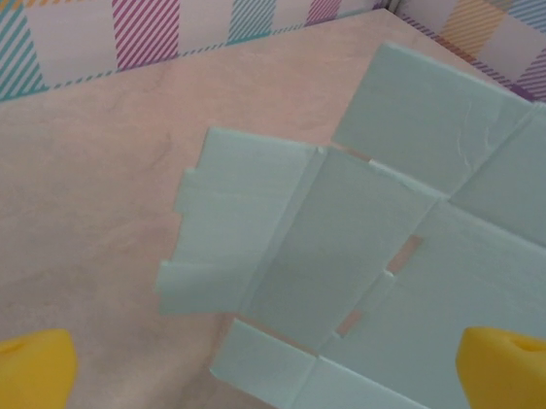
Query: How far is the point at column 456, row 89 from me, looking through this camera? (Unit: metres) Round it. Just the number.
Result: 0.12
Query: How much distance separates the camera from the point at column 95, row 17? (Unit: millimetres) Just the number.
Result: 403
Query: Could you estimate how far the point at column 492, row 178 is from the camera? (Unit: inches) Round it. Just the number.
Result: 5
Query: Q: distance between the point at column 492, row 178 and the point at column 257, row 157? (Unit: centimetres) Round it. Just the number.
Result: 8
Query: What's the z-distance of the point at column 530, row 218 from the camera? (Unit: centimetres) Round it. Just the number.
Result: 13
